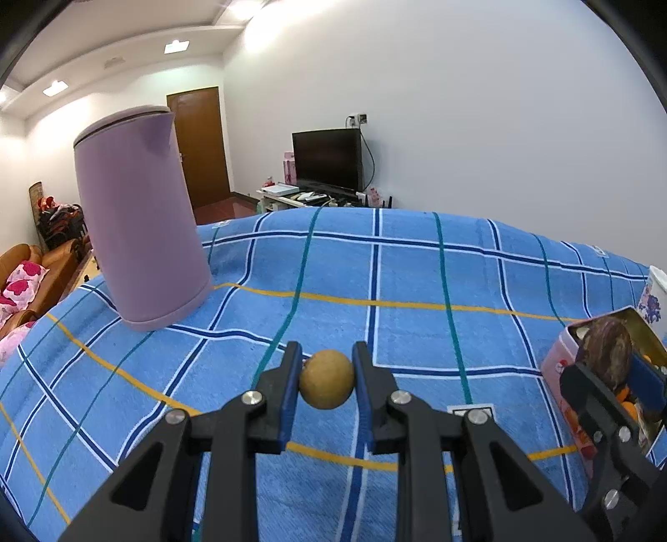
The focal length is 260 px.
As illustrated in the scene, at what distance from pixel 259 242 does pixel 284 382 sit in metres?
0.253

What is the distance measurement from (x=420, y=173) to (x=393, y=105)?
0.479 m

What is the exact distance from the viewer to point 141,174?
0.172 m

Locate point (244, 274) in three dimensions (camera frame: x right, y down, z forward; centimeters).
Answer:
(-10.2, -1.4, 30.8)

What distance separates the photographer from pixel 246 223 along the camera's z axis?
33.9cm

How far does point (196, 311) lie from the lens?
10.22 inches

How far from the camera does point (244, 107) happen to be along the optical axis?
2.703 metres

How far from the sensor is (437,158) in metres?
1.209

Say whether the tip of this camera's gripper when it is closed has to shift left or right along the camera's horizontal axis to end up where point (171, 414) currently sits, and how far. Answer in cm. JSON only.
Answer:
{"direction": "left", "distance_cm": 5.0}

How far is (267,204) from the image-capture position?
2319 millimetres

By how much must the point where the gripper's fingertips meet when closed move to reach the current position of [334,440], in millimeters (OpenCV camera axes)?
(6, 62, 9)

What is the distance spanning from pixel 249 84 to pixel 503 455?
3655 mm

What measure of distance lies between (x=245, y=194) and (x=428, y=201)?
3.039 meters

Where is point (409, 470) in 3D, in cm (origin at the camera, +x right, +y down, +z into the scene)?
(2.1, 4.7, 5.0)

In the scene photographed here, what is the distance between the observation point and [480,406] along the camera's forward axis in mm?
146

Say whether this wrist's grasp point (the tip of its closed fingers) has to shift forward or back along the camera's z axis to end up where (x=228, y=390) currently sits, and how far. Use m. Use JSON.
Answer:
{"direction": "forward", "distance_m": 0.036}

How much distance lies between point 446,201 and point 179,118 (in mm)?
4029

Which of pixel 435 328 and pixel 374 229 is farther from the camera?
pixel 374 229

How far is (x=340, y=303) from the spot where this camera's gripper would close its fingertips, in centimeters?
12.8

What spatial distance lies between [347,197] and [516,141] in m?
1.144

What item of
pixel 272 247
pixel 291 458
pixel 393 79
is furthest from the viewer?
pixel 393 79

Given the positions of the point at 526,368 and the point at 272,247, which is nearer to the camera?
the point at 526,368

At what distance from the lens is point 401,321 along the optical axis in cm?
23.2

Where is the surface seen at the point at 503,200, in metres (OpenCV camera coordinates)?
(0.892, -0.426, 1.002)

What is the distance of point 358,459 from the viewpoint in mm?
127

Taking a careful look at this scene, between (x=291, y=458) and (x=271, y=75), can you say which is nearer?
(x=291, y=458)

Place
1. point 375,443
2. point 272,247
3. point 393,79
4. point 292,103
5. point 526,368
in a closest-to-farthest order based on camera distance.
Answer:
point 375,443
point 526,368
point 272,247
point 393,79
point 292,103
